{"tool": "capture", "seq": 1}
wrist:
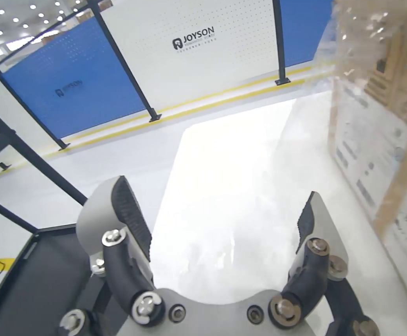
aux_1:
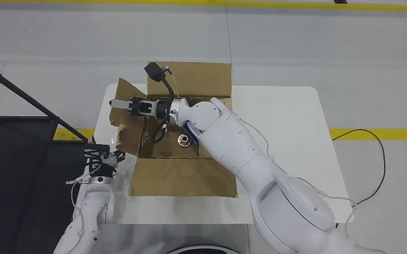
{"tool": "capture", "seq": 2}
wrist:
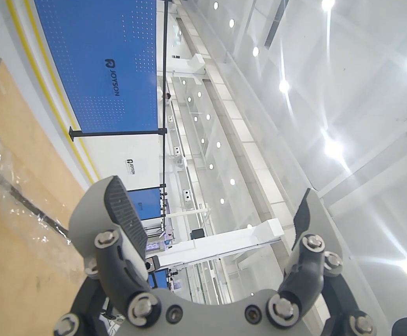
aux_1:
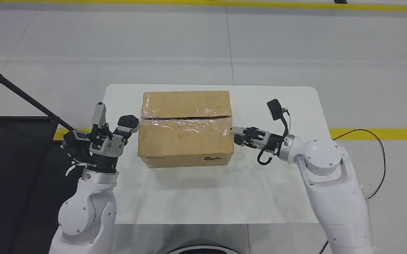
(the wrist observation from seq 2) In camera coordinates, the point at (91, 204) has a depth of 9 cm.
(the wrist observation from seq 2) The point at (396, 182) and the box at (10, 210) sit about 447 cm from each other.
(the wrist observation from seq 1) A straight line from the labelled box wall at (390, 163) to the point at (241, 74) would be 216 cm long.
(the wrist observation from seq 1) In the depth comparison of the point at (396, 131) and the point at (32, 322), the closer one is the point at (396, 131).
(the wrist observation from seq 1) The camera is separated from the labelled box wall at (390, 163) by 12 cm.
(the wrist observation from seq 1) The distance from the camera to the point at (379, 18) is 10 cm.
